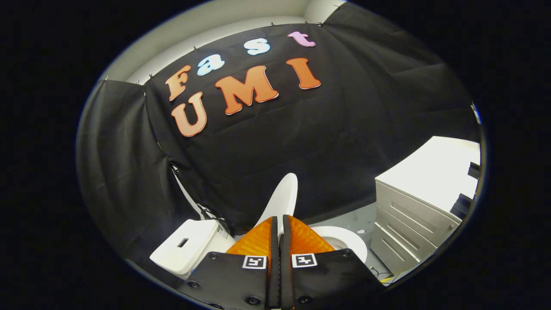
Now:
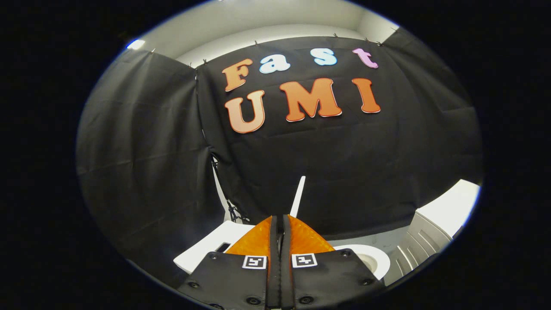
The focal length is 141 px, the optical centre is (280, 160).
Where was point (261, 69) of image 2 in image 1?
[199, 72]
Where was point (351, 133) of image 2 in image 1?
[292, 112]
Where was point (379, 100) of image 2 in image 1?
[318, 75]
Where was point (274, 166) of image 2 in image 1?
[227, 161]
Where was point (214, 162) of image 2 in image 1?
[174, 170]
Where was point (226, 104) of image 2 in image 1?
[172, 112]
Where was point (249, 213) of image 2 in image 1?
[221, 212]
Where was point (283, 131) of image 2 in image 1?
[225, 125]
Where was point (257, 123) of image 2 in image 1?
[201, 123]
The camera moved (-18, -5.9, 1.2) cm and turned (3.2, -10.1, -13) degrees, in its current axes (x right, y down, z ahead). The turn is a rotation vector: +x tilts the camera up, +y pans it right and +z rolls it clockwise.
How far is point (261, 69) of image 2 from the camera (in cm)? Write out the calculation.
Match in image 1: (199, 72)
Lens distortion: too large to triangulate
Estimated depth ≈ 92.9 cm
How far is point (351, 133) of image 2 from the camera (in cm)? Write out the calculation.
Match in image 1: (292, 112)
Lens distortion: too large to triangulate
Estimated depth ≈ 88.4 cm
